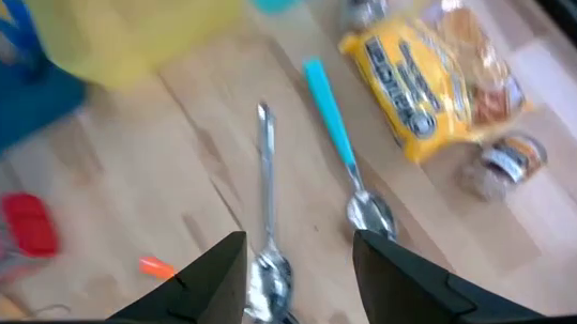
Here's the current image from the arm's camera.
Operator: If the image is read out row by row starting from the top, is the teal-handled spoon located at 346,160 reached after the silver spoon located at 268,231?
Robot: no
Operator: Moving the yellow snack bag located at 431,79 which way, right or left, would make it less off-centre in the picture?
Robot: left
